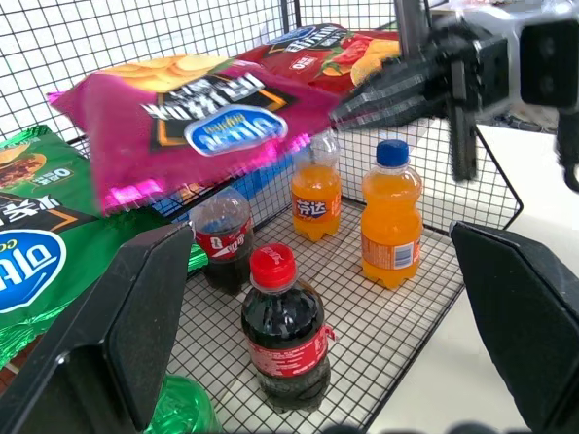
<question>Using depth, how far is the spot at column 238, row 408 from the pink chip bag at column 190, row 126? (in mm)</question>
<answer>240</answer>
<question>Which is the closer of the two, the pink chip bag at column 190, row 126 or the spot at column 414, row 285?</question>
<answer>pink chip bag at column 190, row 126</answer>
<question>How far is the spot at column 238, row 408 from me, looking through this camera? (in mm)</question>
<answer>323</answer>
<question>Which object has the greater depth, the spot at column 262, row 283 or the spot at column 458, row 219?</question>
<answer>spot at column 458, row 219</answer>
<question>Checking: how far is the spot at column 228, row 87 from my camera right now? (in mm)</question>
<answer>248</answer>
